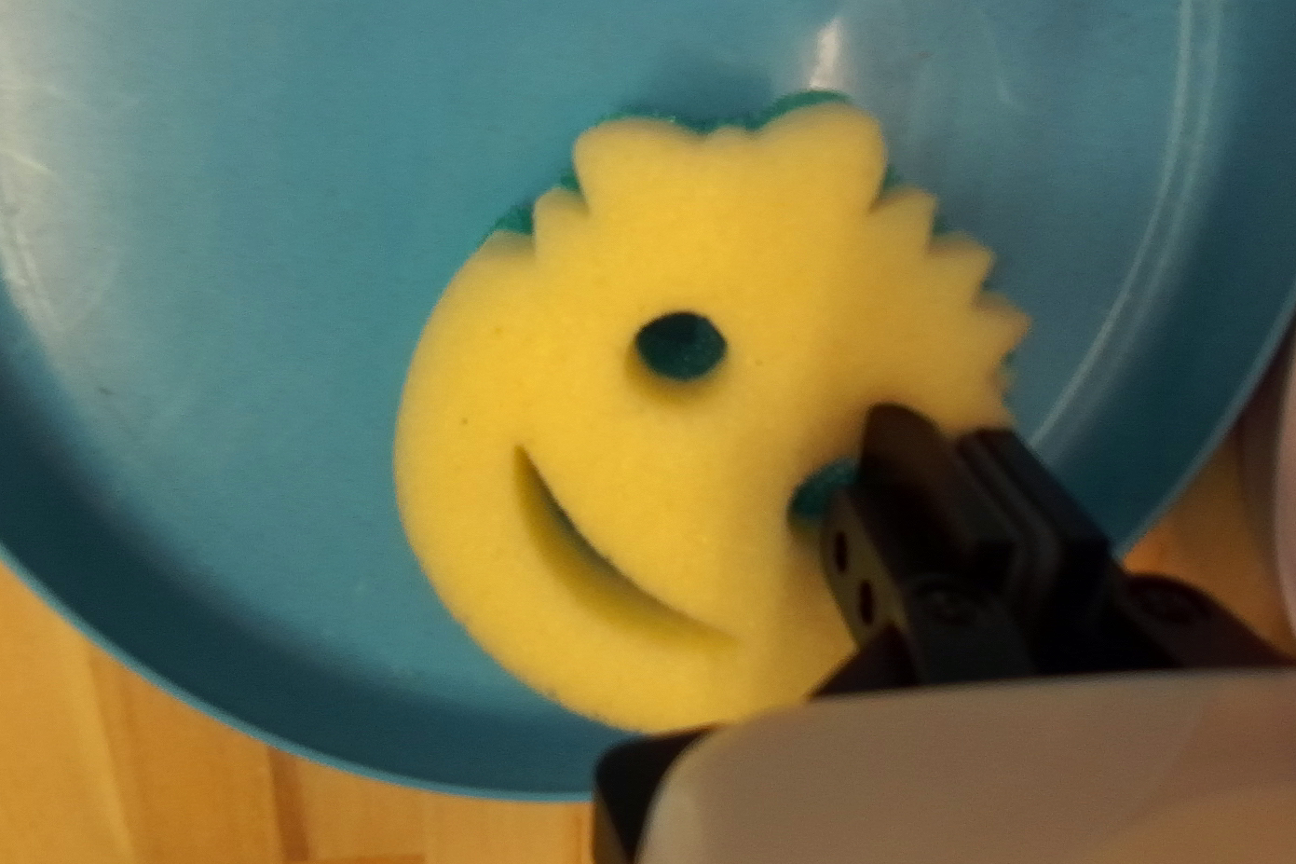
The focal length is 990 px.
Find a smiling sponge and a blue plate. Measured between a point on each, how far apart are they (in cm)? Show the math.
Smiling sponge: pixel (665, 348), depth ≈ 16.5 cm
Blue plate: pixel (150, 200), depth ≈ 17.0 cm
Difference across the image ≈ 9.2 cm
Depth difference = 17.0 - 16.5 = 0.5 cm
Total distance = sqrt(difference across the image^2 + depth difference^2) = sqrt(9.2^2 + 0.5^2) = 9.2 cm
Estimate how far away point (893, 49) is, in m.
0.17
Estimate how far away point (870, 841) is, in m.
0.07
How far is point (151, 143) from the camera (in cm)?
16.7
